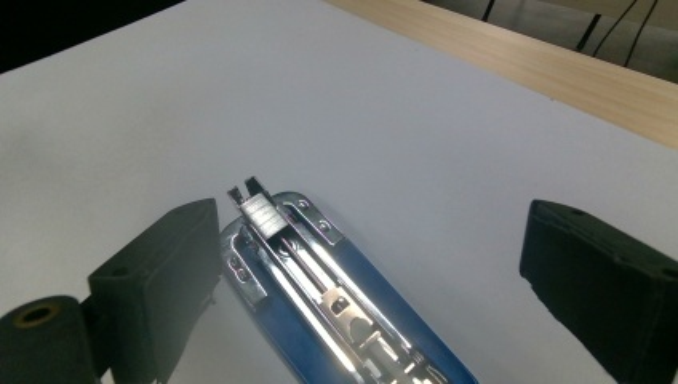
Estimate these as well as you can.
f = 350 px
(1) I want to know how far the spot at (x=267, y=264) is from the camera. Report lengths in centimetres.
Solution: 15.0cm
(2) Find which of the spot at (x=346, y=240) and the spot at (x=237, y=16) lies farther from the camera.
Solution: The spot at (x=237, y=16)
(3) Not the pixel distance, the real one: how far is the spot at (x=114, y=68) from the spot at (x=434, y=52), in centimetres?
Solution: 29.6cm
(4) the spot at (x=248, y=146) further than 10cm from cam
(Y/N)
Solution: Y
